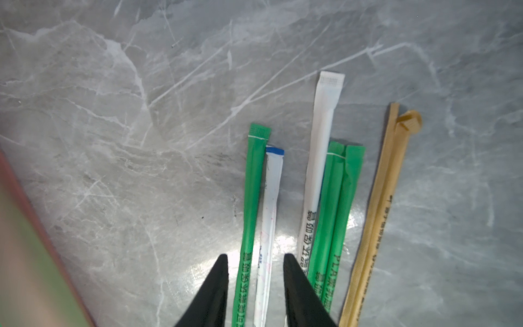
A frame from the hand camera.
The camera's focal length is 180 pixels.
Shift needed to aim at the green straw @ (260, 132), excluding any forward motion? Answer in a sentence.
I'd say 0.2 cm to the right and 4.9 cm up.

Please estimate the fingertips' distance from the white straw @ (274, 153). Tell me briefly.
My estimate: 6.2 cm.

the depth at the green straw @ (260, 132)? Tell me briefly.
12.2 cm, roughly.

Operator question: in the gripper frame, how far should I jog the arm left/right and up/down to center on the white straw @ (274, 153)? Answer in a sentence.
The alignment correction needed for the white straw @ (274, 153) in gripper coordinates is 1.1 cm to the right and 3.7 cm up.

